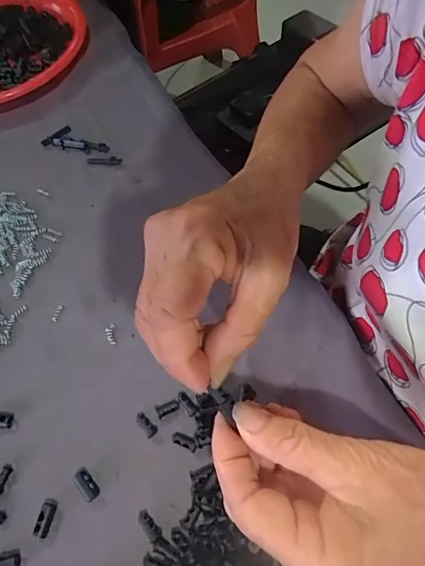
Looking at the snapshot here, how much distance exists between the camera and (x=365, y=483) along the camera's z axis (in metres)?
0.178

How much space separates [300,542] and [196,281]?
0.359 feet

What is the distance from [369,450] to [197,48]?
77.4 centimetres

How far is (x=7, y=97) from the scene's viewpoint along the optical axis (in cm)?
39.9

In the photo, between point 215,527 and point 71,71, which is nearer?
point 215,527

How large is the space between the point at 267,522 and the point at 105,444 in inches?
5.81

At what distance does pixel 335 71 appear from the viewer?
0.292 m

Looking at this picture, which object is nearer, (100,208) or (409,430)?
(409,430)

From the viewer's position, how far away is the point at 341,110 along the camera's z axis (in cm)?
31.1

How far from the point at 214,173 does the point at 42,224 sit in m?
0.164

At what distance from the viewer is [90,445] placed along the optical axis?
0.945 ft

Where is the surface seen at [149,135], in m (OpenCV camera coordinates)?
(-0.064, -0.148, 0.403)

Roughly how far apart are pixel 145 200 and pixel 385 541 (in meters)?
0.295

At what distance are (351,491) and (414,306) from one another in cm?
11.1

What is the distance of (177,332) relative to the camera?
0.177 meters

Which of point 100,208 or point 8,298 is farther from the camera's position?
point 100,208

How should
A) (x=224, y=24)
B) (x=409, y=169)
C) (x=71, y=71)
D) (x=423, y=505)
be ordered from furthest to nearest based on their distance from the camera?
(x=224, y=24)
(x=71, y=71)
(x=409, y=169)
(x=423, y=505)

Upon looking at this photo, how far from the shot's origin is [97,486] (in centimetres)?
27.5

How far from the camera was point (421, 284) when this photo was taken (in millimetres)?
235

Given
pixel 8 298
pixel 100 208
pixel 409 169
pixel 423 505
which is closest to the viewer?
pixel 423 505

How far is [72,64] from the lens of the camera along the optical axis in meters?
0.418

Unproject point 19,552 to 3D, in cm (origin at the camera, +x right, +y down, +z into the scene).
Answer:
(-12.1, 16.6, 25.8)

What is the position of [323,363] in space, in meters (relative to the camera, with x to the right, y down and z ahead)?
(0.078, 0.056, 0.307)
